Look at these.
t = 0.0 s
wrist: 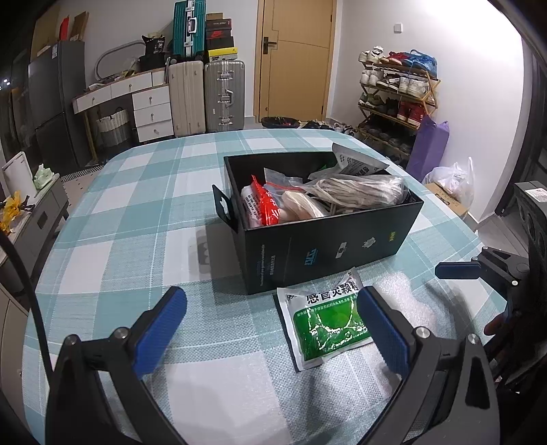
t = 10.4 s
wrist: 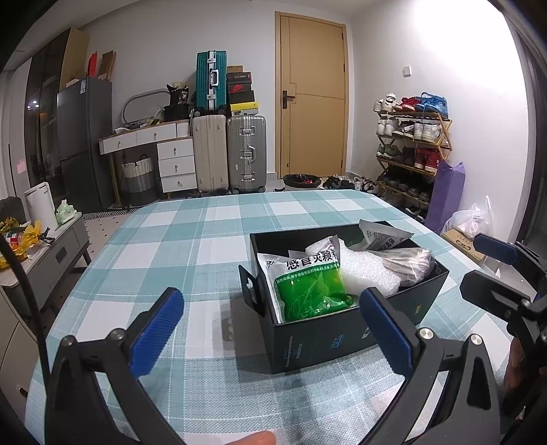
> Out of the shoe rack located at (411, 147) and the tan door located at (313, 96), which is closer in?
The shoe rack.
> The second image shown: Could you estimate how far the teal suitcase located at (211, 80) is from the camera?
~143.8 centimetres.
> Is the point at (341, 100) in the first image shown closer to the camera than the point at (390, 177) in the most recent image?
No.
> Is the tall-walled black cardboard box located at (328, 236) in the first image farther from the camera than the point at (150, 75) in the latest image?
No.
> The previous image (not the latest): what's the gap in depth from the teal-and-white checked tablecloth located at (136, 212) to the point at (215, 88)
~118.4 centimetres.
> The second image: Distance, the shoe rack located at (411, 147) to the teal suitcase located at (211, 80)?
~178.5 centimetres.
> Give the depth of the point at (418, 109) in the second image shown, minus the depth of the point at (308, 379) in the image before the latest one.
90.3 centimetres.
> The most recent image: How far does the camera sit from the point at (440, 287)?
~15.3 centimetres.
